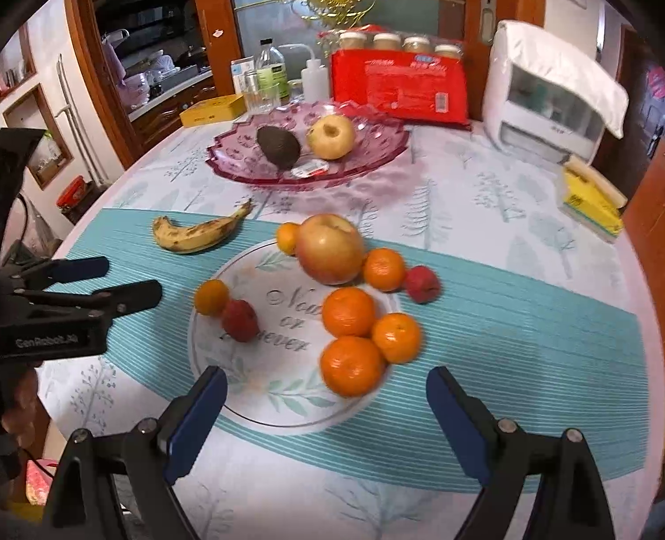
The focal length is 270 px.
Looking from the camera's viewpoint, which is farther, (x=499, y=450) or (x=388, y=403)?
(x=388, y=403)

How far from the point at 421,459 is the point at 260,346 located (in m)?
0.164

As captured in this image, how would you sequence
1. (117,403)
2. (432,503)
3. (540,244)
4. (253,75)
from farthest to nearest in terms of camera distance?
1. (253,75)
2. (540,244)
3. (117,403)
4. (432,503)

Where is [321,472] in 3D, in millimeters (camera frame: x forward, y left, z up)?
(158, 8, -148)

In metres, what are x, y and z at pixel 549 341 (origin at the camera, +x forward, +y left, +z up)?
(0.205, -0.225, -0.068)

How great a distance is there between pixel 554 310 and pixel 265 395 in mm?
310

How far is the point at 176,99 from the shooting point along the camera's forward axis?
120.1 centimetres

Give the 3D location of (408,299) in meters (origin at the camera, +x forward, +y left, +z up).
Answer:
(0.245, -0.072, -0.027)

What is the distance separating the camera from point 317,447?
17.0 cm

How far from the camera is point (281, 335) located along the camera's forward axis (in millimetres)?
229

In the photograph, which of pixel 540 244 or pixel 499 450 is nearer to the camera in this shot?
pixel 499 450

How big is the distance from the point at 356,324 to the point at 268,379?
0.283 ft

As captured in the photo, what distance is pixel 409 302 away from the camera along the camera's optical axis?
0.797 ft

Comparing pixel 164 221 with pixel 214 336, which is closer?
pixel 214 336

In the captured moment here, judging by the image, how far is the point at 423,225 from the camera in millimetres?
305

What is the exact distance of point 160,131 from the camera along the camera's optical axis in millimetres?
1175

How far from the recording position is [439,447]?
0.163 metres

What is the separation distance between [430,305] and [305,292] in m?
0.118

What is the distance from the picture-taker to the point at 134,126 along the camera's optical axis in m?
0.991

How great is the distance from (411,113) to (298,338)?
47.9 centimetres

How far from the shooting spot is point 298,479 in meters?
0.155

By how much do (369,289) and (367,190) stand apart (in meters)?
0.156

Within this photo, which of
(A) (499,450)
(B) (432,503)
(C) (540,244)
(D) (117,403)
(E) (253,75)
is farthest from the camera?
(E) (253,75)
